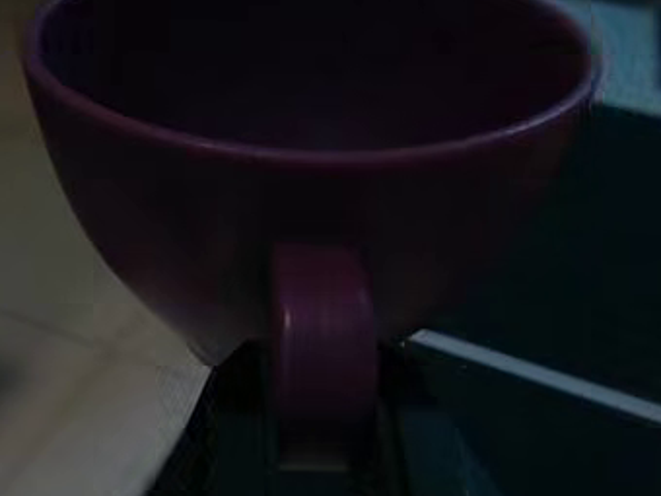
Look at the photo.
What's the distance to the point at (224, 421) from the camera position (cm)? 8.2 centimetres
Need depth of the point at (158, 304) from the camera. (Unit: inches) 4.8 inches
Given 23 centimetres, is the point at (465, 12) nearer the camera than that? yes
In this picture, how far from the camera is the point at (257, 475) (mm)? 76 millimetres
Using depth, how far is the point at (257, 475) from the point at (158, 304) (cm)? 5.1 centimetres
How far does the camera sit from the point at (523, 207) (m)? 0.113 metres
